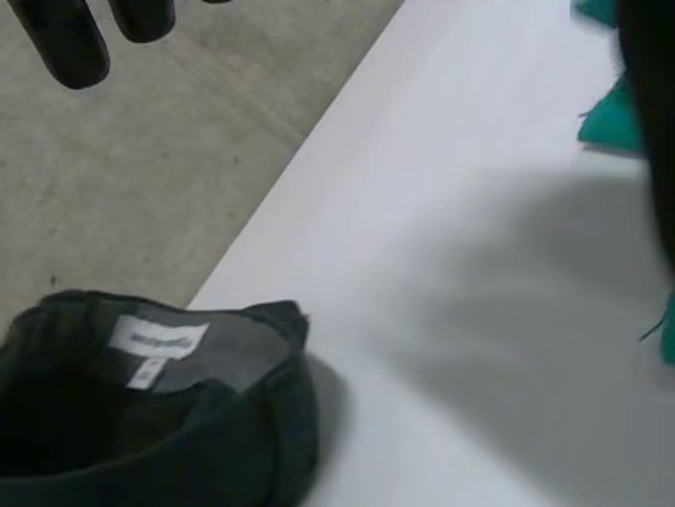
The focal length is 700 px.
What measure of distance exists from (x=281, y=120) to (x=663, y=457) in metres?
0.489

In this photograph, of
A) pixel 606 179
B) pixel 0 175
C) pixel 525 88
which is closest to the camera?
pixel 606 179

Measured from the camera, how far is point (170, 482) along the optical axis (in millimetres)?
195

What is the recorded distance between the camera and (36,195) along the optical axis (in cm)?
54.1

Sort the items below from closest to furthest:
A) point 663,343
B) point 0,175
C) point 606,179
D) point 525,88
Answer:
point 663,343
point 606,179
point 525,88
point 0,175

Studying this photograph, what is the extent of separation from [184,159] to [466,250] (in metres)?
0.371

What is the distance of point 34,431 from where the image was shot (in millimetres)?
266

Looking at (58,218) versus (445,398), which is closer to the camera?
(445,398)

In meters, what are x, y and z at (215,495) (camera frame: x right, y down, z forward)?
(-0.035, 0.070, 0.207)

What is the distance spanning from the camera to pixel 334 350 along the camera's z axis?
29.1cm

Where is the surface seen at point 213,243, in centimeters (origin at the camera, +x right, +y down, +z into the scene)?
(-10.4, -0.9, 58.9)

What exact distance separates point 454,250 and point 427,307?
0.024m

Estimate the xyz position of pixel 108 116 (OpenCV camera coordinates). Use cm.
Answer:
(-18.1, -10.8, 54.8)

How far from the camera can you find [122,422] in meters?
0.296

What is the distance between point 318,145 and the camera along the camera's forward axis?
0.540 meters

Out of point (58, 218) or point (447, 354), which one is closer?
point (447, 354)

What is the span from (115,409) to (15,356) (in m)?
0.061

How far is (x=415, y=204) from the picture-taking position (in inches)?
12.38

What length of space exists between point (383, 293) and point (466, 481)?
0.113m

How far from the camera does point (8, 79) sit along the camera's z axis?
1.712 ft

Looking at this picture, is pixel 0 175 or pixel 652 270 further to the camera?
pixel 0 175

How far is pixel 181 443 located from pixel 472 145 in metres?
0.176

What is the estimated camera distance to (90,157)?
21.61 inches
